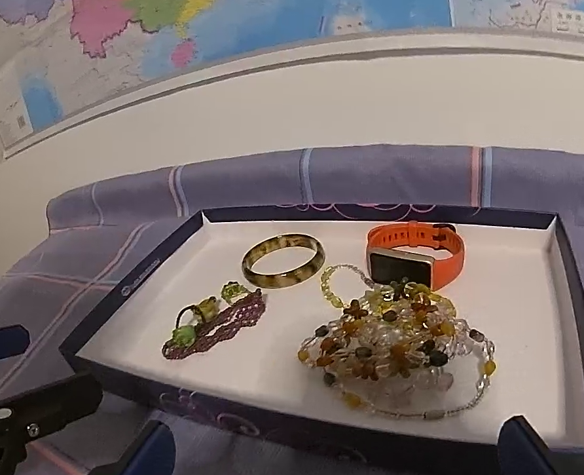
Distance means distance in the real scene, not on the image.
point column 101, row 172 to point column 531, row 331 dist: 580 millimetres
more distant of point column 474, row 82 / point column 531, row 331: point column 474, row 82
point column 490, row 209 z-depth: 259 millimetres
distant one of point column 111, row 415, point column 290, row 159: point column 290, row 159
